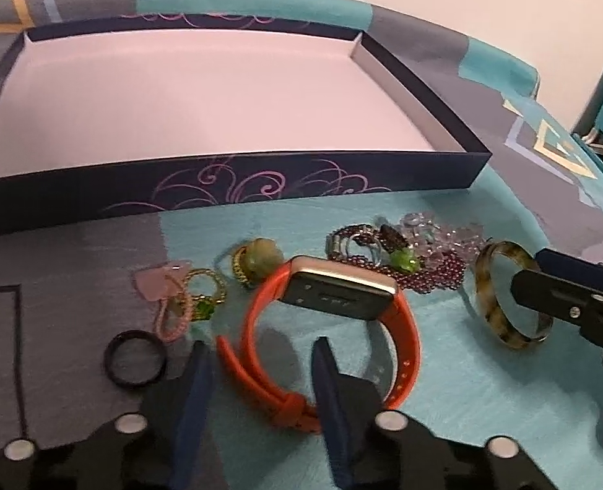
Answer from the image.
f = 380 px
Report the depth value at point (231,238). The estimated depth of point (231,238) from the camera is 16.3 cm.
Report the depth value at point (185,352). The estimated depth of point (185,352) from the camera is 12.6 cm.
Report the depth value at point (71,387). The estimated depth of point (71,387) from the camera is 10.4 cm.
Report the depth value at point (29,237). The estimated depth of point (29,237) from the camera is 13.1 cm.
